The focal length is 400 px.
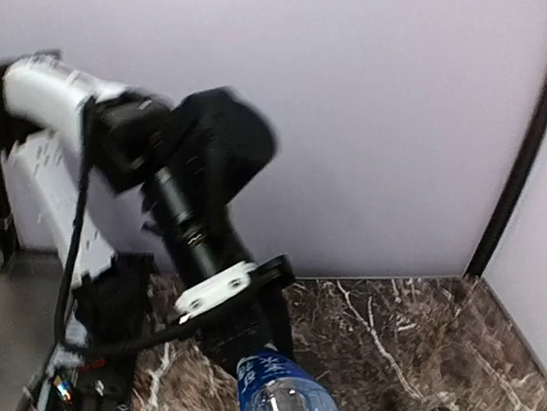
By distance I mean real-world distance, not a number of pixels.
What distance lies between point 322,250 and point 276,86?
13.16 inches

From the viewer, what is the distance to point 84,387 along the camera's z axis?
0.46m

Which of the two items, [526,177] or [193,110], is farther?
[526,177]

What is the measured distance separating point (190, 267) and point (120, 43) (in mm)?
413

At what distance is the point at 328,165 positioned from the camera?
0.68 meters

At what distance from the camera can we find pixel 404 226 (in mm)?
768

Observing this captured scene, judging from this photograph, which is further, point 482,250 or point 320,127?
point 482,250

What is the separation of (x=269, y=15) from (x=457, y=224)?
1.856 ft

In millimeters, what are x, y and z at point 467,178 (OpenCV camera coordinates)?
(387, -58, 734)

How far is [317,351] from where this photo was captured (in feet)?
1.94

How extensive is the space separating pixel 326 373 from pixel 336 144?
1.208 feet

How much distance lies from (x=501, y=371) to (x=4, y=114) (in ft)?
2.77

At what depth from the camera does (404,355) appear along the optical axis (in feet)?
1.96

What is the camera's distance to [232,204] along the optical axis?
2.264 ft

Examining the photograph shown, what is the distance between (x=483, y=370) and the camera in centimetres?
57.9

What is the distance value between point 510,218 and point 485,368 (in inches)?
13.78

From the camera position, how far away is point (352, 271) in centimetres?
80.7

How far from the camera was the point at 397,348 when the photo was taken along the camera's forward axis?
0.61m

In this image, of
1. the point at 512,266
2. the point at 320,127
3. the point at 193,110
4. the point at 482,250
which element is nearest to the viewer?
the point at 193,110

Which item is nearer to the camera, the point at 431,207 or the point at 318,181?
the point at 318,181

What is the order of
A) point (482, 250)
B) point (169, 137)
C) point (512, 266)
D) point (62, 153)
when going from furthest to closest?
point (482, 250)
point (512, 266)
point (62, 153)
point (169, 137)

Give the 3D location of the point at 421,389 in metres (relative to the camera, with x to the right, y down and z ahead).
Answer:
(0.230, 0.283, 0.542)

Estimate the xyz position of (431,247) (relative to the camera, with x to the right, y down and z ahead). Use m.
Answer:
(0.339, 0.087, 0.808)
